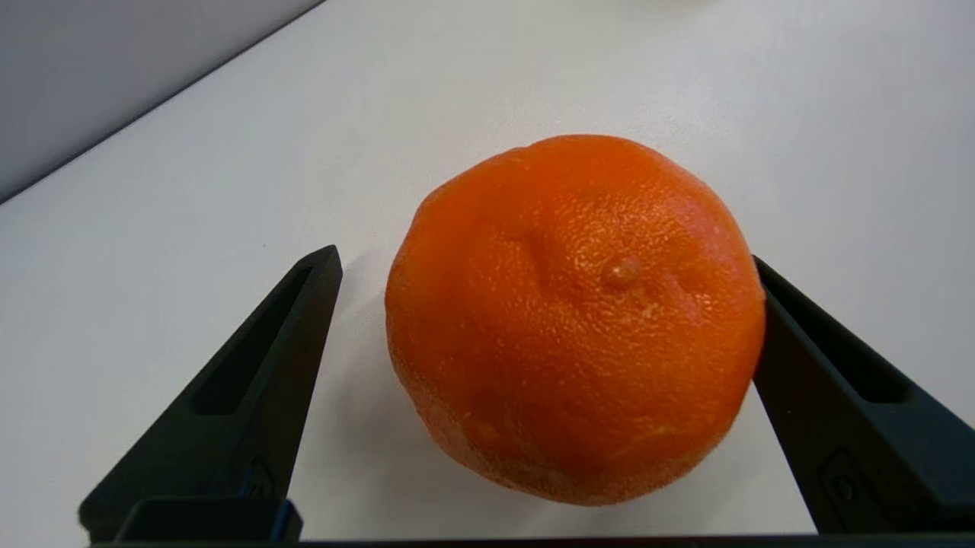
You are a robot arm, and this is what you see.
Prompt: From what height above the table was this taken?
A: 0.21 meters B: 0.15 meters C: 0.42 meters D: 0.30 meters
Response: B

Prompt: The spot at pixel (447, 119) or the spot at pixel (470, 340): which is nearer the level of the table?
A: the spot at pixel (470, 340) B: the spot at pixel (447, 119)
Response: B

